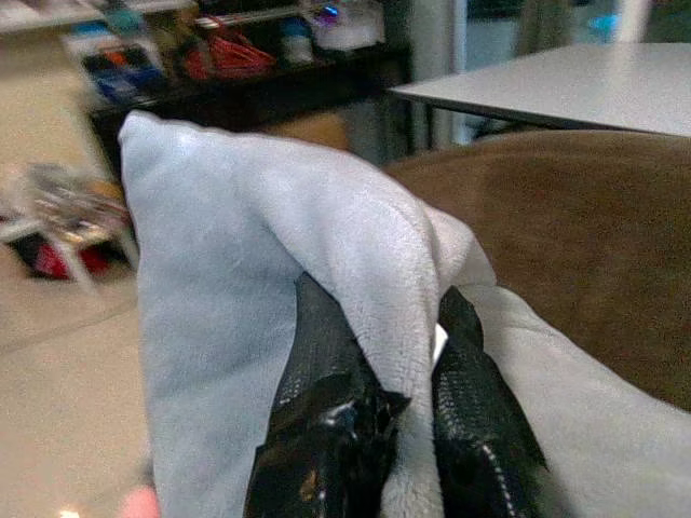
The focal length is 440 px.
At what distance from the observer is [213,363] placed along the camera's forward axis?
0.11 meters

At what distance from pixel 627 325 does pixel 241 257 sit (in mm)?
510

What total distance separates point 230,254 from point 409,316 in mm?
63

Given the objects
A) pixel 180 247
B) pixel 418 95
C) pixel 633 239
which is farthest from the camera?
pixel 418 95

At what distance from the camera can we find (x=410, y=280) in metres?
0.06

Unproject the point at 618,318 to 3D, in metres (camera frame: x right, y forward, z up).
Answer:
(0.305, 0.493, -0.072)

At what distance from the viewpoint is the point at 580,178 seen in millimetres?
550

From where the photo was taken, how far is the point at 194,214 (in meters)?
0.12

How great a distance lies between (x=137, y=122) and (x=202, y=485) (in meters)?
0.12

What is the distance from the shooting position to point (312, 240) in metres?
0.08

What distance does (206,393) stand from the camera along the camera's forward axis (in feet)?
0.35

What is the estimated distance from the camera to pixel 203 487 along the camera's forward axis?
9.5 centimetres

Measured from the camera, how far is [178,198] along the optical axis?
0.420 feet

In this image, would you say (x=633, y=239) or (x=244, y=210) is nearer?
(x=244, y=210)

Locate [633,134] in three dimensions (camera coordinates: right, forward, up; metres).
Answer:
(0.368, 0.563, 0.155)

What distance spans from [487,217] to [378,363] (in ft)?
1.96

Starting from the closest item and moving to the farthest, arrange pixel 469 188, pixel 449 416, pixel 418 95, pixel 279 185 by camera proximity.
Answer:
pixel 449 416 < pixel 279 185 < pixel 469 188 < pixel 418 95

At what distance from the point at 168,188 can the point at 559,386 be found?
11.8cm

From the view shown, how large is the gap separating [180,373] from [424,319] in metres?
0.07

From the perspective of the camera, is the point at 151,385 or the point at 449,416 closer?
the point at 449,416

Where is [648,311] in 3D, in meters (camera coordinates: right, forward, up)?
(0.322, 0.468, -0.060)

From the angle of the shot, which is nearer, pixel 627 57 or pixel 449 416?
pixel 449 416

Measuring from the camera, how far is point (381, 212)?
0.07 m
